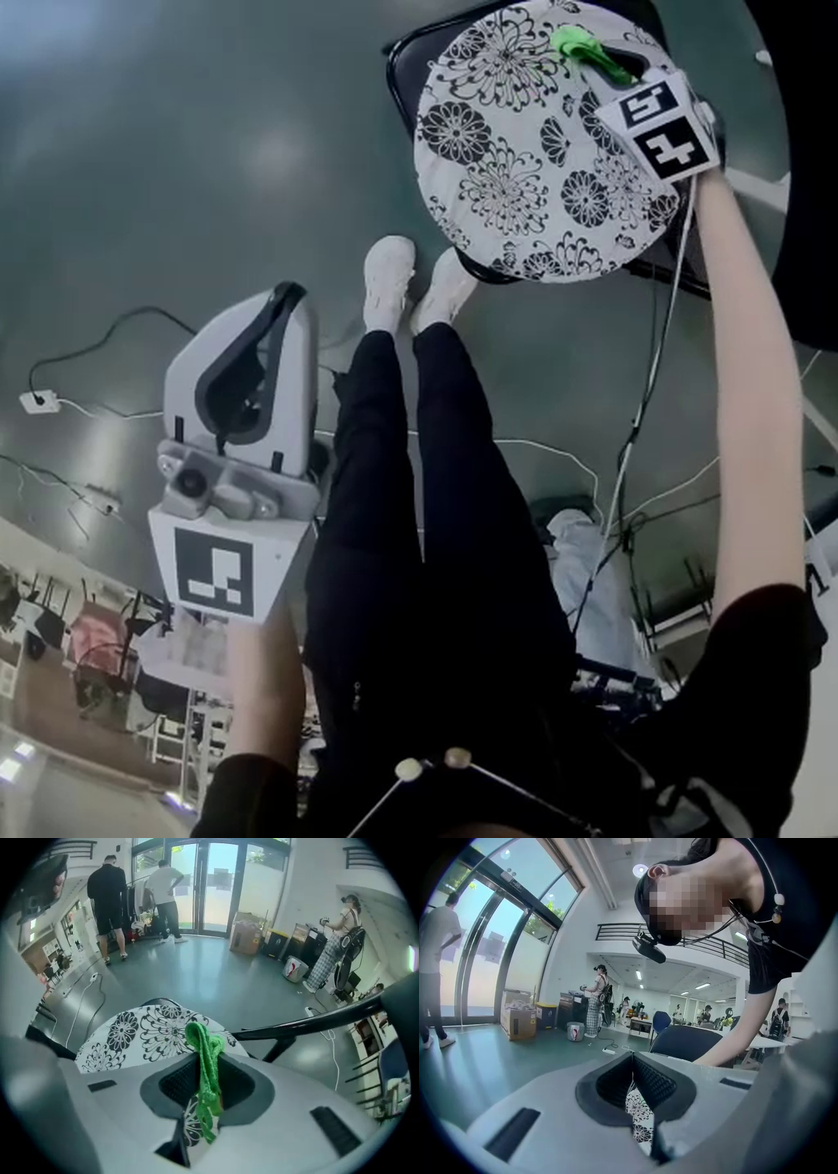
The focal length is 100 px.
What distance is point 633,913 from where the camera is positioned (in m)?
2.87

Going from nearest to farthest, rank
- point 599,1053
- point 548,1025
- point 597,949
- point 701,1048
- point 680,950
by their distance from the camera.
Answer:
point 701,1048, point 599,1053, point 548,1025, point 680,950, point 597,949

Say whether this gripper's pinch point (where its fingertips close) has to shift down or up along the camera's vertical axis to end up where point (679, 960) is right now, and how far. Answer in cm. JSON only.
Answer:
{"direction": "up", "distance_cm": 124.7}

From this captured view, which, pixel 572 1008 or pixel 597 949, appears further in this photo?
pixel 597 949

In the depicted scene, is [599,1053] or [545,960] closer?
[599,1053]

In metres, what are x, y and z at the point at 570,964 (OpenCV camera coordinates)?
(-1.640, -1.113, 2.434)

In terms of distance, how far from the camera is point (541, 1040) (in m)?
1.23

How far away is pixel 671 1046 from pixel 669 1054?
4.4 cm

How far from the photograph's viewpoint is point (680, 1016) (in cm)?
533.7

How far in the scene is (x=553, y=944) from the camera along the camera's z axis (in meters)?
1.89

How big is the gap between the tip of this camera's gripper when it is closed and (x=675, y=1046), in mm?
473

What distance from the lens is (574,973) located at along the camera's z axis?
8.661 feet

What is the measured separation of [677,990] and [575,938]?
17.643 ft

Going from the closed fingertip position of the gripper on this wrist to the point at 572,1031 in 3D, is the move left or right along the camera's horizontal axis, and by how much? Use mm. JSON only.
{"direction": "left", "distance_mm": 978}

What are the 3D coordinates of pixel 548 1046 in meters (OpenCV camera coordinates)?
(-1.204, 0.639, 1.152)

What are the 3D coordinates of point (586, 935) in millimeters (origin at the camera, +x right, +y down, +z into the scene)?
(-1376, -2175, 2624)

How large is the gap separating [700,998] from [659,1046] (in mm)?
6158

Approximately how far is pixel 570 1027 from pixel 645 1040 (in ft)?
5.66

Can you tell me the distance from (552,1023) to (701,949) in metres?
4.51

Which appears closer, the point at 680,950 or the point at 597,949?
the point at 680,950

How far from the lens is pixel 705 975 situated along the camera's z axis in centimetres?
326.0

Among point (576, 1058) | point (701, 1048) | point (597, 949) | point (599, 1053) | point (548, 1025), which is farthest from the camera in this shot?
point (597, 949)

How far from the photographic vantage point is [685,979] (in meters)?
4.15

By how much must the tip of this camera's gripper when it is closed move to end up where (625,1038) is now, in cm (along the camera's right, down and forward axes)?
(-10.9, 80.4, 226.2)

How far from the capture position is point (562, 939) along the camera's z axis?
1907 millimetres

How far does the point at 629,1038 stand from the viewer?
2366mm

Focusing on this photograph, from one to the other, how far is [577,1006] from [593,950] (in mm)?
1985
